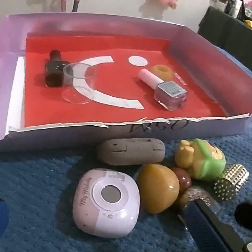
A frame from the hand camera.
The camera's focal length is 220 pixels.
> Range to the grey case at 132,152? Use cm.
~15.2 cm
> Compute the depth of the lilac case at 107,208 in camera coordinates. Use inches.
~5.3 in
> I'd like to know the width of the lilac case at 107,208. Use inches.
~1.8 in
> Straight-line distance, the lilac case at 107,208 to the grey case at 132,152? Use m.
~0.043 m
